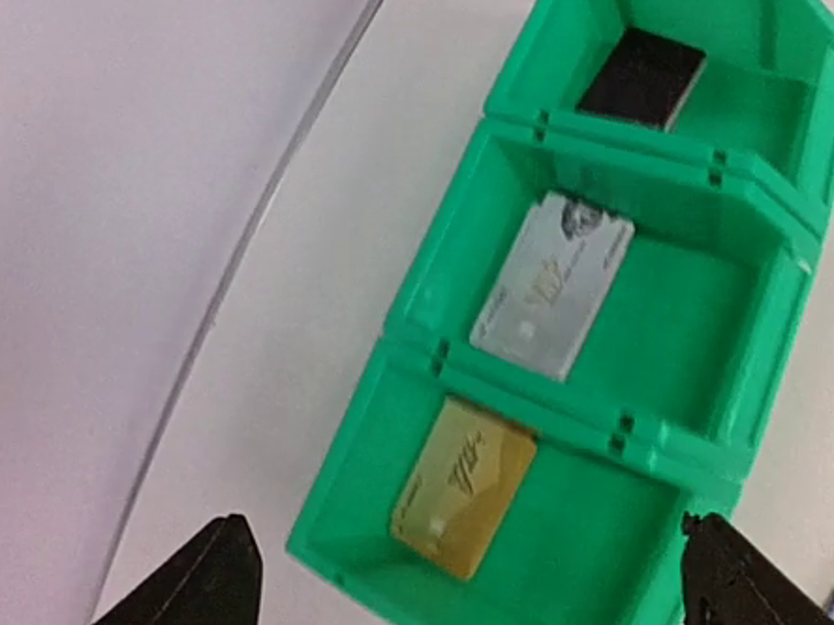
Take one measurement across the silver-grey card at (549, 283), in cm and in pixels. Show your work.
Physical span: about 5.8 cm
Edge pixels: (506, 262), (601, 308)
Span in the image = sqrt((601 - 506)^2 + (308 - 262)^2) = 106 px
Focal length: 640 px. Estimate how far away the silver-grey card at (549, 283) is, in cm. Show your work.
Distance from the camera = focal length * physical span / span in the image = 640 * 5.8 / 106 = 35.0 cm
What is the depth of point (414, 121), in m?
0.45
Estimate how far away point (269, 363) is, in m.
0.42
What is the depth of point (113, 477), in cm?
41.6
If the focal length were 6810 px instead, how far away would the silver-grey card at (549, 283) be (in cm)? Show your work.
Distance from the camera = focal length * physical span / span in the image = 6810 * 5.8 / 106 = 372.6 cm
